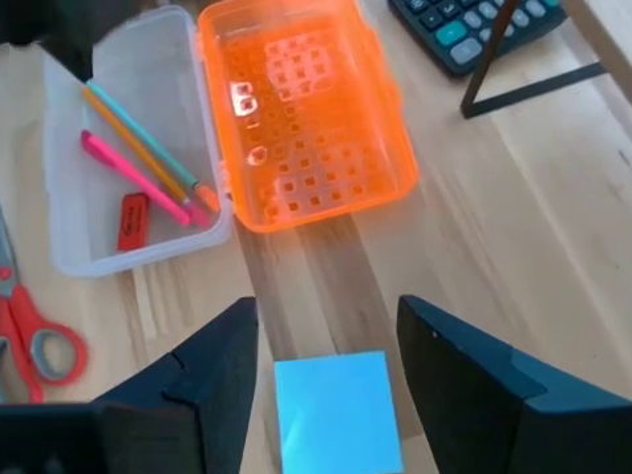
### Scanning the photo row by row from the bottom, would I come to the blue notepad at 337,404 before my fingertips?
Yes.

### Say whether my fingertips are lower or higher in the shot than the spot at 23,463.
The fingertips are higher in the shot.

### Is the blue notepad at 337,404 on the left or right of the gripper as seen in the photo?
Right, judging by the image.

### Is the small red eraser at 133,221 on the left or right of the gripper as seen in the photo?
Left, judging by the image.

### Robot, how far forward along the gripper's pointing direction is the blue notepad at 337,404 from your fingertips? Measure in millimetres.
132 millimetres.

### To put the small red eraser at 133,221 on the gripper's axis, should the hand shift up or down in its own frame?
Move the gripper down.

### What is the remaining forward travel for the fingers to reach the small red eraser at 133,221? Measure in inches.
8.9 inches in the pointing direction.

